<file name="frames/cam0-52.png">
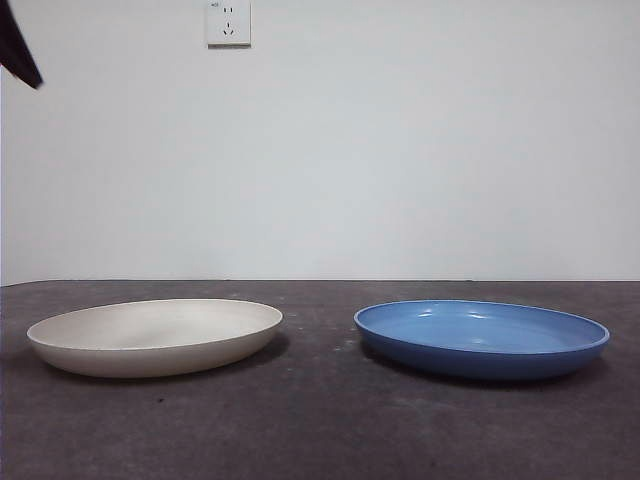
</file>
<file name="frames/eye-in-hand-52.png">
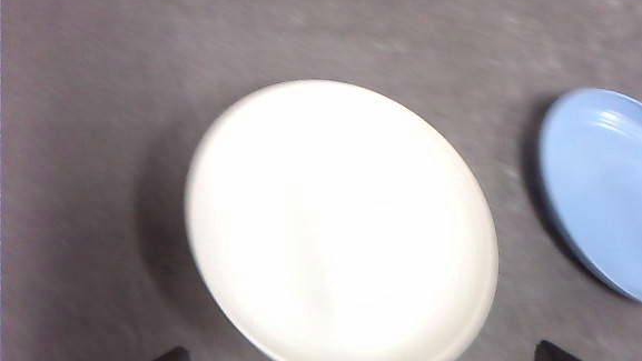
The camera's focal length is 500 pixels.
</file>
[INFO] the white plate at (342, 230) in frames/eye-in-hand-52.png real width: 21.0 cm
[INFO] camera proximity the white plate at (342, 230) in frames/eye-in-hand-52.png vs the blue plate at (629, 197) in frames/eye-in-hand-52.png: The white plate
